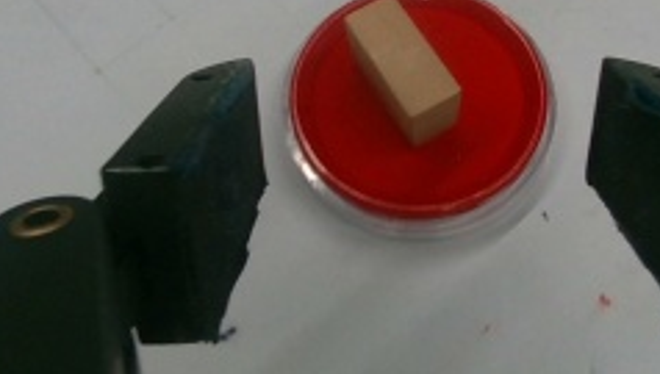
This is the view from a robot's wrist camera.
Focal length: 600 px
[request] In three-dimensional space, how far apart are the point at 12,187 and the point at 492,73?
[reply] The distance is about 0.150m.
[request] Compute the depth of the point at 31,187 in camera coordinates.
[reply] Somewhere near 0.195m.
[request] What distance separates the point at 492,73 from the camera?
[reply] 0.173m, roughly.
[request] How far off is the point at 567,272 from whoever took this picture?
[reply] The point at 567,272 sits about 0.166m away.
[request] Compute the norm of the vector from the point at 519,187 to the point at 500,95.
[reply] roughly 0.028m
